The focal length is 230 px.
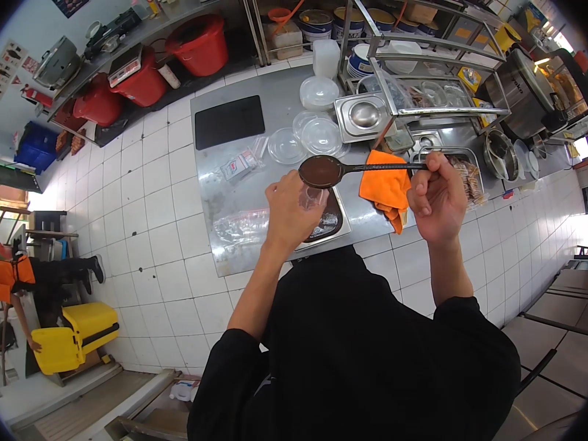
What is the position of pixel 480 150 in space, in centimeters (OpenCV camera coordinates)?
(82.5, -31.2, 70.2)

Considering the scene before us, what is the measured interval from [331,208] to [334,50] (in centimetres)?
53.4

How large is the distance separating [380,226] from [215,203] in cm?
53.2

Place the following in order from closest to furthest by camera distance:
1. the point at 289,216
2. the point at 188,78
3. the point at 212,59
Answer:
the point at 289,216 < the point at 212,59 < the point at 188,78

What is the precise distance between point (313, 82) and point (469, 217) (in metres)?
1.736

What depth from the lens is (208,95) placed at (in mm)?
773

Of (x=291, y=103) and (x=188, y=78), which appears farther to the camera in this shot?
(x=188, y=78)

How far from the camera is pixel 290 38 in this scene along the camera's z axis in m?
1.424

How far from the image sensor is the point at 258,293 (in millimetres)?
374

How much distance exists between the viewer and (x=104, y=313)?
4.752ft

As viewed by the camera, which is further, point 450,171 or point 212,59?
point 212,59

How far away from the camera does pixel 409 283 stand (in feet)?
4.803

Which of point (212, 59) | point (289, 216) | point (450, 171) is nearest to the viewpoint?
point (450, 171)

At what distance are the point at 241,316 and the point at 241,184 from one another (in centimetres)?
44.0

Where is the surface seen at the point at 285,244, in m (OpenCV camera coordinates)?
(-0.014, 0.037, 0.352)

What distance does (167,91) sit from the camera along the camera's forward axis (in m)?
1.568

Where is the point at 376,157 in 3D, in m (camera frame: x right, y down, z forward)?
(0.260, -0.199, 0.654)

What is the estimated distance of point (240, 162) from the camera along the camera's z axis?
0.686 meters

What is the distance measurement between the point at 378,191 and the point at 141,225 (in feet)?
6.055

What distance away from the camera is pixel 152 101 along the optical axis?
1.548 metres

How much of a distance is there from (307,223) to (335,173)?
0.390 ft

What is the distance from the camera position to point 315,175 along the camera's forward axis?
253mm
